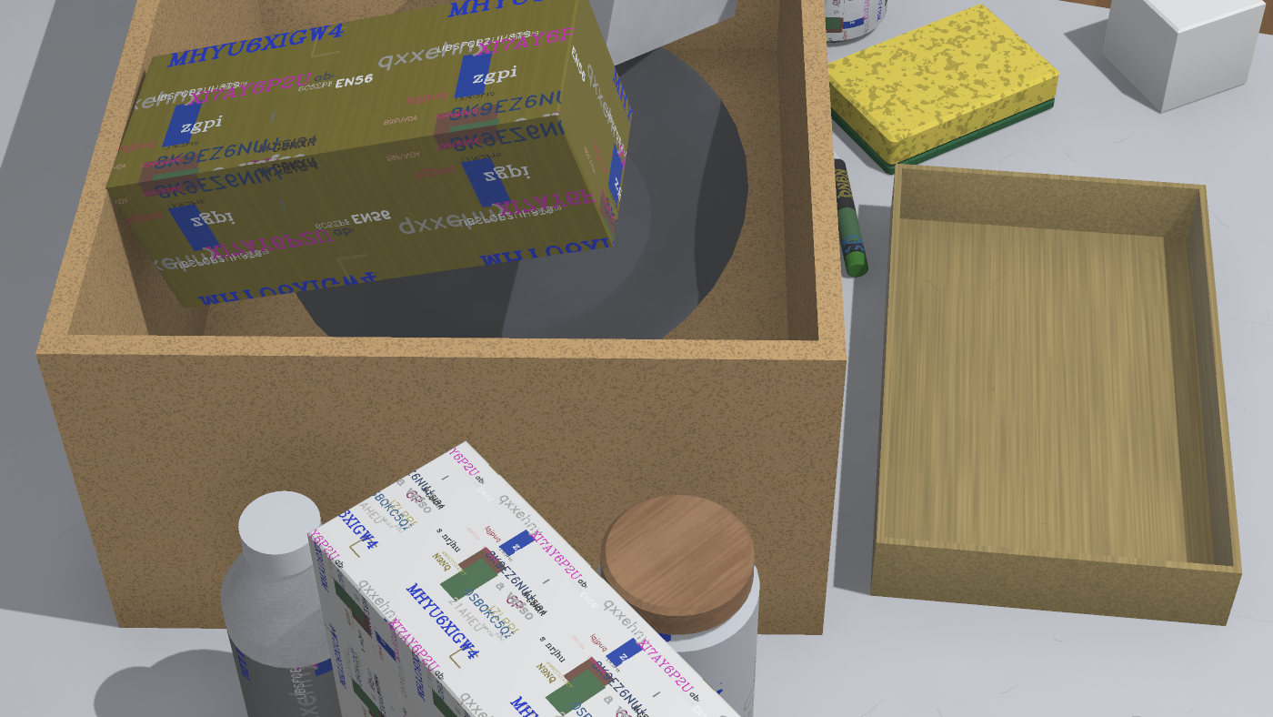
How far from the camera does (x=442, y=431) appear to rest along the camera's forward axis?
83.5cm

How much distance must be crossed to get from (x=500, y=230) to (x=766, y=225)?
10.19 inches

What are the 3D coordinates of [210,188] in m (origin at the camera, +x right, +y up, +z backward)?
(-0.169, 0.067, -0.863)

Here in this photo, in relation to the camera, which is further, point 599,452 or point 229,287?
point 229,287

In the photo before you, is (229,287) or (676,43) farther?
(676,43)

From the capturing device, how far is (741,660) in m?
0.797

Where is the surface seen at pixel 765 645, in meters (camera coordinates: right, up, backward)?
(0.054, -0.121, -0.922)

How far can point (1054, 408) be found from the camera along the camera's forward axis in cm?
100.8

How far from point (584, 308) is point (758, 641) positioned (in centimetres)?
17.0

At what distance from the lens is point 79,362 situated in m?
0.811

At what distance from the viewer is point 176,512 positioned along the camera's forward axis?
2.868 feet

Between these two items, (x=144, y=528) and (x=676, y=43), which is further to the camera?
(x=676, y=43)

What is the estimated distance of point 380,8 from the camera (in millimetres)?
1176

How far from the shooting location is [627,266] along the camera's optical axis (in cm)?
98.9

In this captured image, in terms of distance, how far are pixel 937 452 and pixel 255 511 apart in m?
0.334

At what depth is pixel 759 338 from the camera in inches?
40.99

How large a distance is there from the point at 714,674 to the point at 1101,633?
21.6 cm
